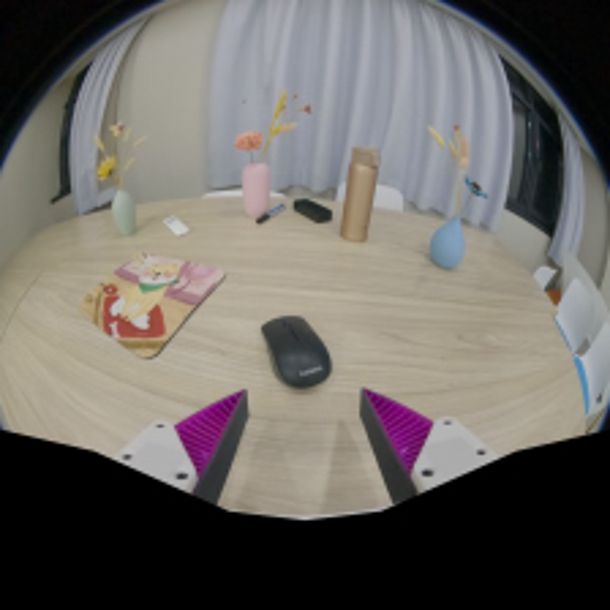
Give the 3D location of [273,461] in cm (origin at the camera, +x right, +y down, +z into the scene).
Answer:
(-2.9, 14.5, 18.3)

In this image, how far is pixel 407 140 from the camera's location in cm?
86.8

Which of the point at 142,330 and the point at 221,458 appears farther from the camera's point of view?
the point at 142,330

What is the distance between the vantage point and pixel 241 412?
0.435ft

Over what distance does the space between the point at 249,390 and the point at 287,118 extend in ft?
3.58

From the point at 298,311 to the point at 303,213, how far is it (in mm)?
375

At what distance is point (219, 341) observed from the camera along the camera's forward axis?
28.4cm

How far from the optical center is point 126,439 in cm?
16.3

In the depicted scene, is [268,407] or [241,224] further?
[241,224]

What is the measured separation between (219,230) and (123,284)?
265mm

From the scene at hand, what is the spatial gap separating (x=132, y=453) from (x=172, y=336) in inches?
9.55

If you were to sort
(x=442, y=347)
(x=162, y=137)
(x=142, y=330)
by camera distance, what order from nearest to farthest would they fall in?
1. (x=142, y=330)
2. (x=442, y=347)
3. (x=162, y=137)

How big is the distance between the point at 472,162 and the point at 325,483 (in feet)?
4.88

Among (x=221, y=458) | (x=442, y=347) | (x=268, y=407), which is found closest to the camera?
(x=221, y=458)

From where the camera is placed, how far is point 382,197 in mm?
1080

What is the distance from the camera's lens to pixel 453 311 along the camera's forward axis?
368 mm

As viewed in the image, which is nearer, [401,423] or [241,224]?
[401,423]

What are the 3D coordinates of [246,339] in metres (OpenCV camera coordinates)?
(-0.074, 0.044, 0.292)

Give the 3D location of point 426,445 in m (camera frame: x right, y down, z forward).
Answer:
(0.052, 0.061, 0.079)

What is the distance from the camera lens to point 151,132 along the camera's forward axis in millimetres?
813

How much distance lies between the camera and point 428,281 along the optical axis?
0.43 meters

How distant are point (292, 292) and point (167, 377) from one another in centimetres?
22.0

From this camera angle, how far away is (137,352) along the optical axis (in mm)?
248
